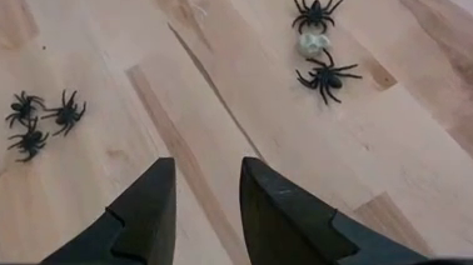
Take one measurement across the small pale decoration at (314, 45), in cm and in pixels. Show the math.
True span ≈ 1.9 cm
Edge pixels: (297, 45), (329, 45)
Apparent span = 329 − 297 = 32 px
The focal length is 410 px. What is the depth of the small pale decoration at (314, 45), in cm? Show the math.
Depth = focal length × true span ÷ apparent span = 410 × 1.9 ÷ 32 = 24.3 cm
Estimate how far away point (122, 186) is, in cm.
25.7
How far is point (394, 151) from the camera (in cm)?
21.3
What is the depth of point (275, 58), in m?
0.254
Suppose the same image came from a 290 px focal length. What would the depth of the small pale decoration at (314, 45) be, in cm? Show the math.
Depth = focal length × true span ÷ apparent span = 290 × 1.9 ÷ 32 = 17.2 cm
